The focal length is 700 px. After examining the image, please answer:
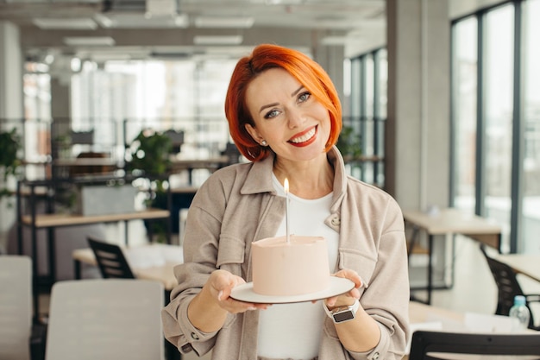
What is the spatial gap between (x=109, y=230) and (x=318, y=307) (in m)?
8.78

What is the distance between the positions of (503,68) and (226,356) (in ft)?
25.0

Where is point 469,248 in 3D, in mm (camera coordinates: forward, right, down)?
(8570, 2455, 838)

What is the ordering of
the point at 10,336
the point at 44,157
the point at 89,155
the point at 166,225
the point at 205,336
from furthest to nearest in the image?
the point at 44,157 > the point at 89,155 > the point at 166,225 > the point at 10,336 > the point at 205,336

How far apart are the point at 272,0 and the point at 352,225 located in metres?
9.71

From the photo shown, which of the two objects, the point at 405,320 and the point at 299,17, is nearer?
the point at 405,320

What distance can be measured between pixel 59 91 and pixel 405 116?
824cm

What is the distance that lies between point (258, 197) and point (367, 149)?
12.1 meters

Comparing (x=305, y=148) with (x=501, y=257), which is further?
(x=501, y=257)

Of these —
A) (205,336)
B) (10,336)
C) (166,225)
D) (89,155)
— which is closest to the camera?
(205,336)

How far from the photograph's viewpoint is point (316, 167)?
148 centimetres

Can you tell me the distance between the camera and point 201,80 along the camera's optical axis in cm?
1320

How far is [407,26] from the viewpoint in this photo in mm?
6727

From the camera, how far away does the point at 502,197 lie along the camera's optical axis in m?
8.31

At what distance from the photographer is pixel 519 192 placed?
304 inches

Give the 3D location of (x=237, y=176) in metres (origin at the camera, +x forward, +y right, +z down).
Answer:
(1.47, -0.07, -0.01)

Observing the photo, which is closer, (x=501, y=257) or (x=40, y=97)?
(x=501, y=257)

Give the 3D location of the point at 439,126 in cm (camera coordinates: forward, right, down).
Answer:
(674, 164, -52)

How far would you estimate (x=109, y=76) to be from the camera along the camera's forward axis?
13.0 m

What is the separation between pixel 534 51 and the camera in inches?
294

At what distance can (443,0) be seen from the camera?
668cm

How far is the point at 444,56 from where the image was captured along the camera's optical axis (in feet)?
22.0

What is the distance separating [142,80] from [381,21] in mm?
4530
